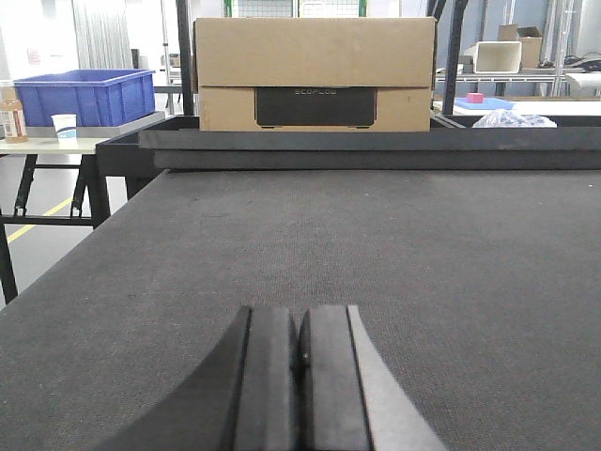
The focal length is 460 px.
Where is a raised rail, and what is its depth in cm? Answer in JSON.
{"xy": [376, 141], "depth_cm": 90.9}
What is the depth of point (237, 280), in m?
0.49
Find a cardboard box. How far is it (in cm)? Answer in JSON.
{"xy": [314, 76], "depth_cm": 90.0}
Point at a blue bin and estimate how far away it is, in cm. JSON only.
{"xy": [84, 96], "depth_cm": 143.1}
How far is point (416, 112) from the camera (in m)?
0.92
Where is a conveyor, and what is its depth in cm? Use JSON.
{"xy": [395, 244], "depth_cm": 56.7}
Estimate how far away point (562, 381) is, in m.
0.33
